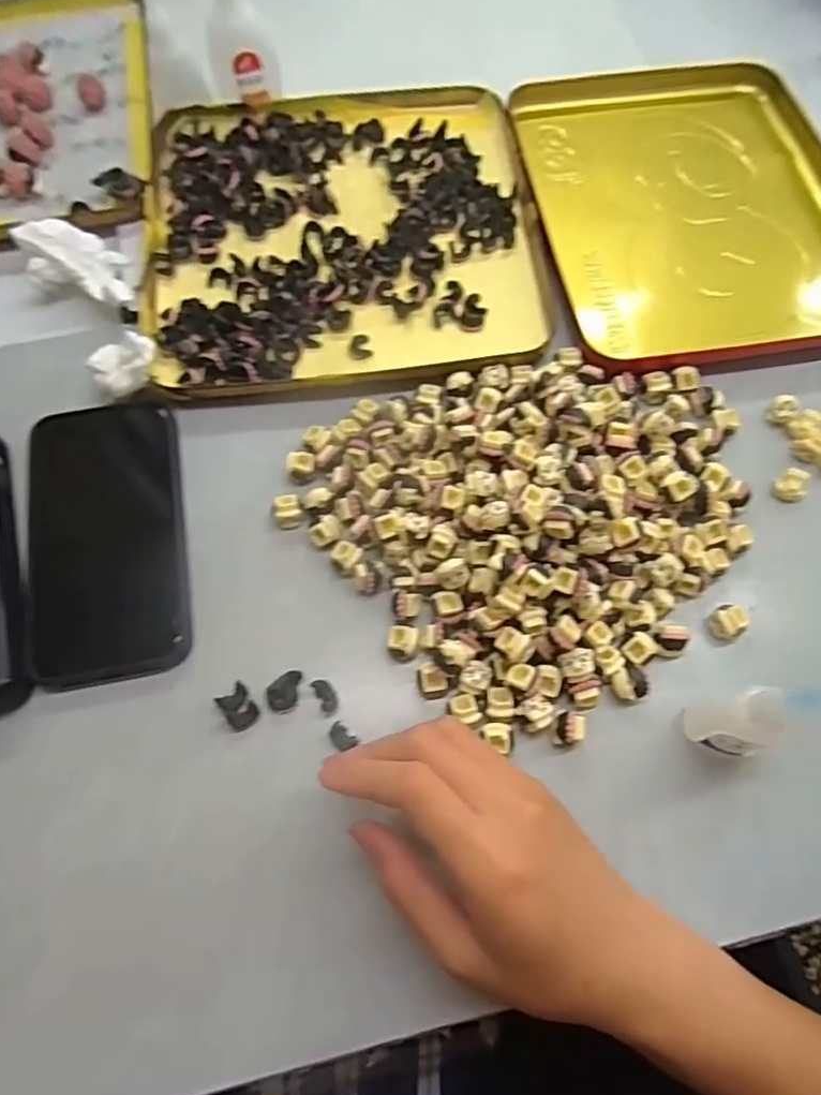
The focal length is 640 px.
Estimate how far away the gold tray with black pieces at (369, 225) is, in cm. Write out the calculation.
Edge pixels: (145, 243), (539, 243)
Actual size ≈ 25.3 cm
Size in pixels = 539 - 145 = 394 px
Depth = focal length * actual size / size in pixels = 640 * 25.3 / 394 = 41.1 cm
